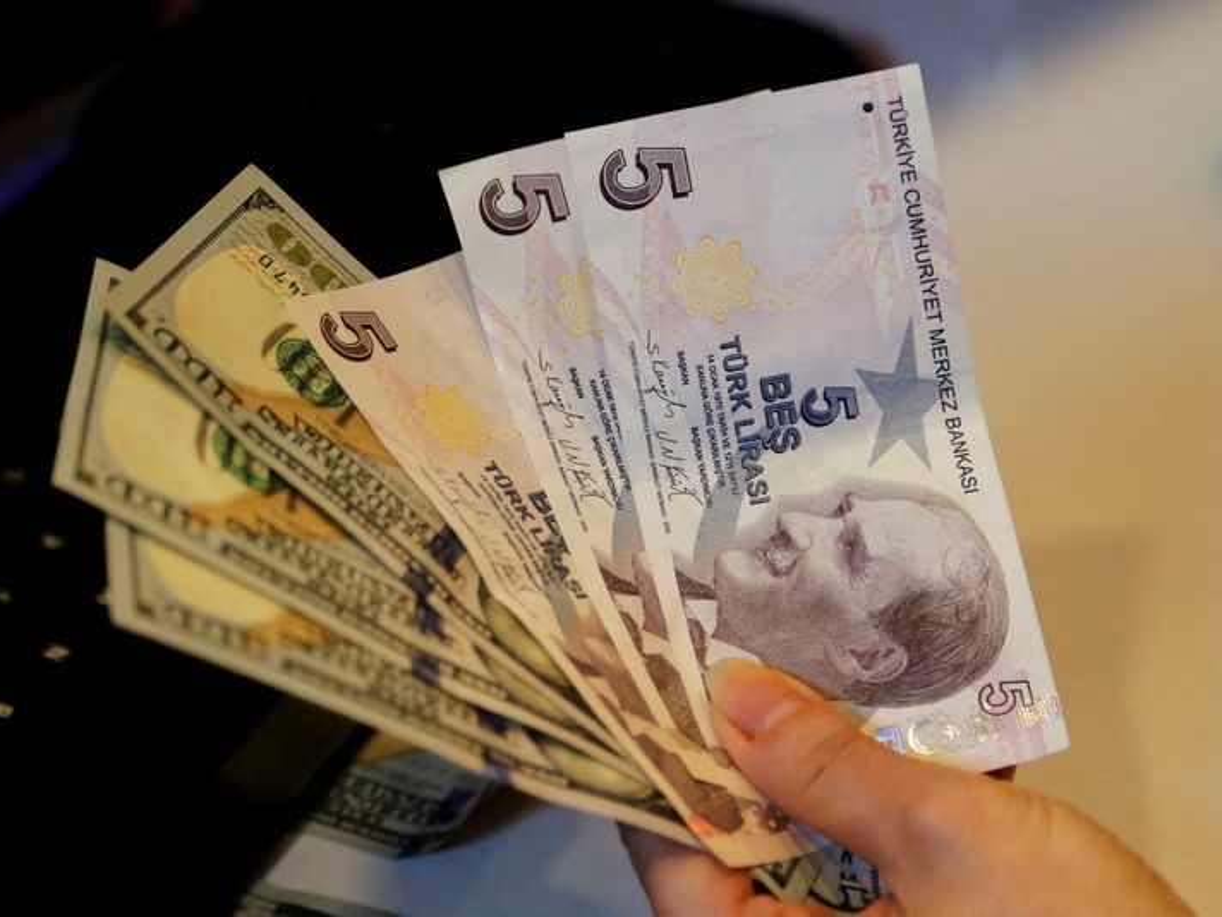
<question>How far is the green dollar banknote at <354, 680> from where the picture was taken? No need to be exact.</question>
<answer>About 305 mm.</answer>
